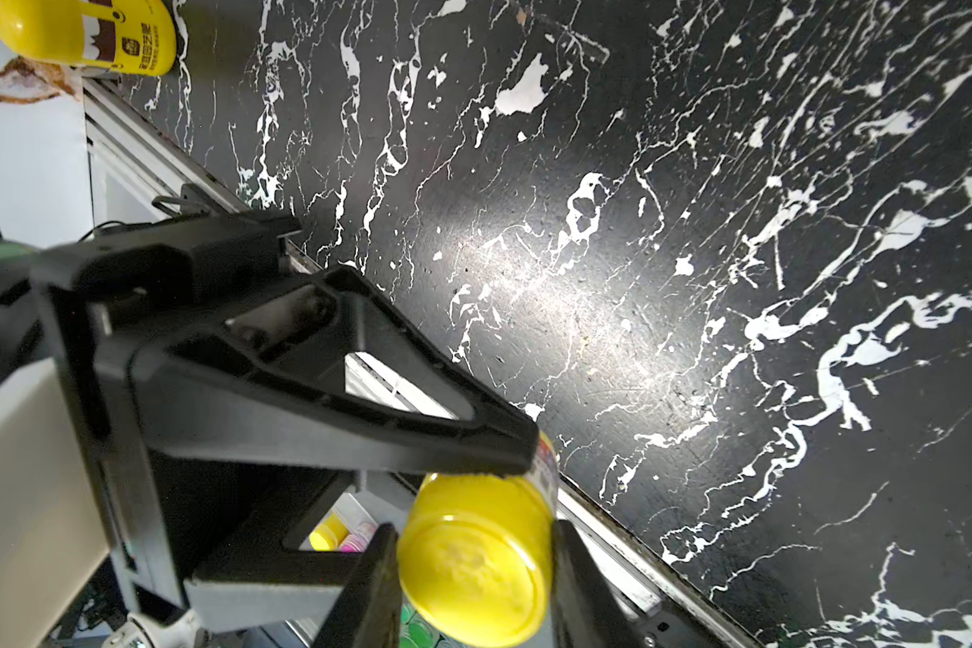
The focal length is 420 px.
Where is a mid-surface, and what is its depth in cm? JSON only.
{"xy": [704, 171], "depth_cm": 24.0}
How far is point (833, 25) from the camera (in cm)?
20.0
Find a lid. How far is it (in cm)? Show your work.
Location: (471, 583)
Opposite edges: (399, 547), (542, 619)
Apparent size = √((542 − 399)² + (619 − 547)²) = 160 px
Real size ≈ 3.0 cm
Distance from the camera = focal length × real size / apparent size = 420 × 3.0 / 160 = 7.9 cm
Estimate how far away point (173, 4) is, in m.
0.41
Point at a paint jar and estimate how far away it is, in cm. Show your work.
Location: (475, 544)
Opposite edges: (402, 533), (550, 544)
Apparent size = √((550 − 402)² + (544 − 533)²) = 148 px
Real size ≈ 3.0 cm
Distance from the camera = focal length × real size / apparent size = 420 × 3.0 / 148 = 8.5 cm
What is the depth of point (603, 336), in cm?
29.5
